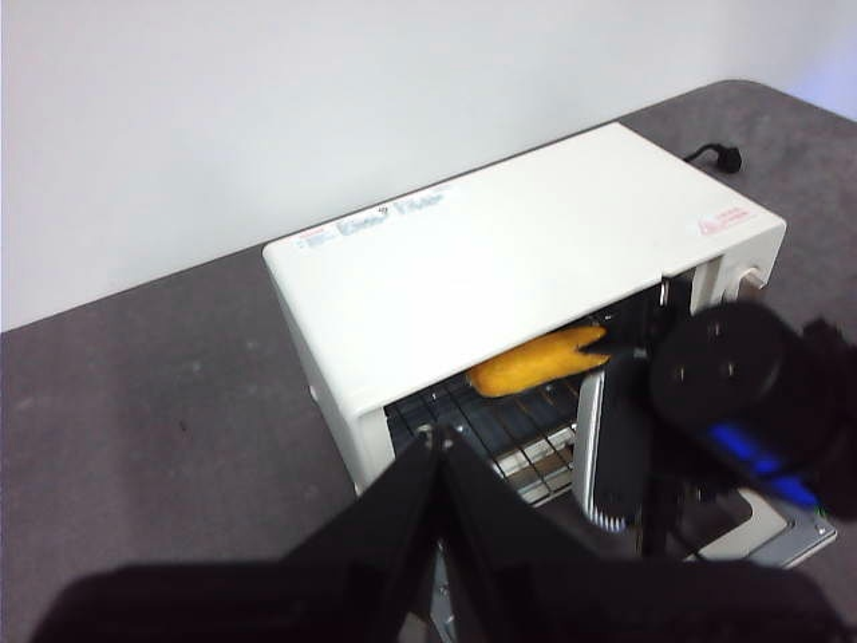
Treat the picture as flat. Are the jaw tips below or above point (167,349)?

below

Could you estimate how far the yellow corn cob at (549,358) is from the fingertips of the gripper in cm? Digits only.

33

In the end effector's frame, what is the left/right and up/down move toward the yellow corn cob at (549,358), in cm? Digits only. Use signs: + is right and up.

(8, -11)

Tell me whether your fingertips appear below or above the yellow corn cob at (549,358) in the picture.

below

